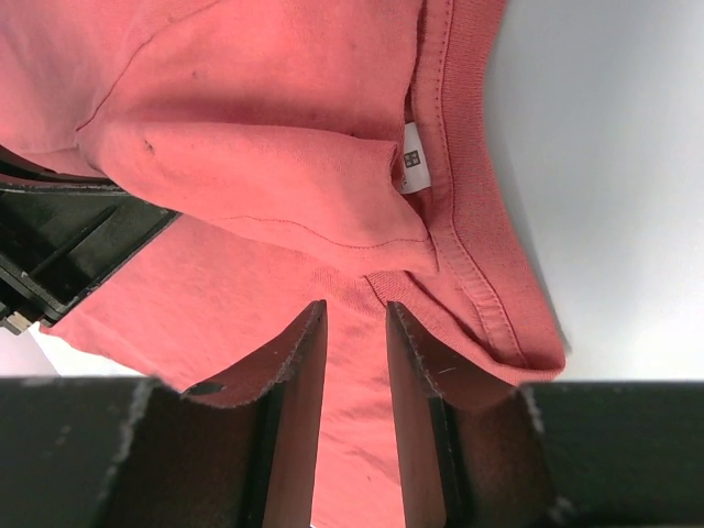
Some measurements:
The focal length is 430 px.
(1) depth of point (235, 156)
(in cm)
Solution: 16.9 cm
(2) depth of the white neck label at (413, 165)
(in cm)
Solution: 15.1 cm
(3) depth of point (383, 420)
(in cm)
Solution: 25.1 cm
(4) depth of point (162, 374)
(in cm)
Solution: 41.6 cm
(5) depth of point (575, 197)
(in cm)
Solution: 13.6 cm
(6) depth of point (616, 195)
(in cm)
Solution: 13.0 cm
